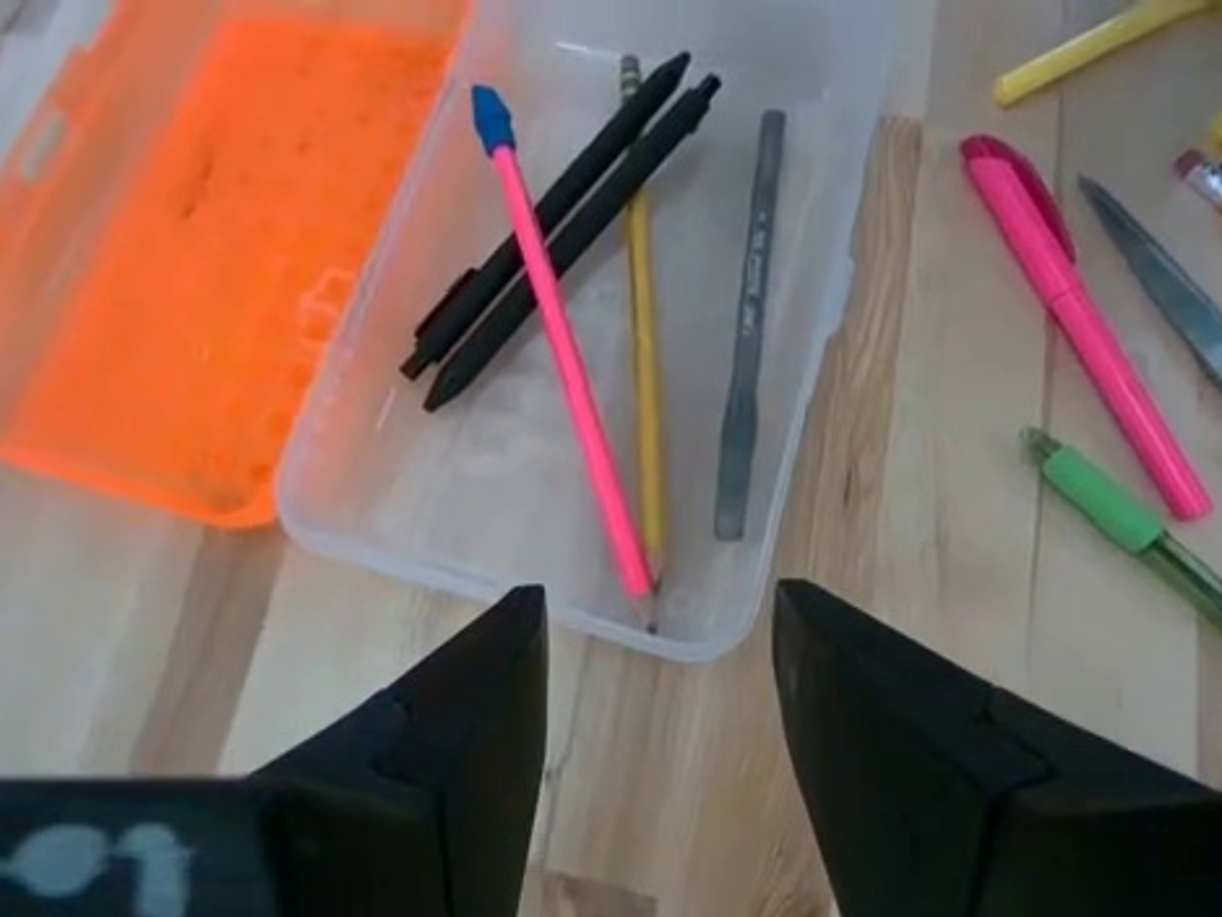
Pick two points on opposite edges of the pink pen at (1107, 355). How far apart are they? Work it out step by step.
Actual size: about 13.6 cm
Edges: (982, 137), (1199, 516)
Size in the image = sqrt((1199 - 982)^2 + (516 - 137)^2) = 437 px
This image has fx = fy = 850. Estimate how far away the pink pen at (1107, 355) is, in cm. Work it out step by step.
Depth = focal length * actual size / size in the image = 850 * 13.6 / 437 = 26.5 cm
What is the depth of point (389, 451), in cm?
26.2
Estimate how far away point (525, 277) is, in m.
0.266
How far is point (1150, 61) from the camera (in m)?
0.289
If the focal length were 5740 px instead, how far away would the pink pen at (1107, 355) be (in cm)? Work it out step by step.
Depth = focal length * actual size / size in the image = 5740 * 13.6 / 437 = 178.6 cm
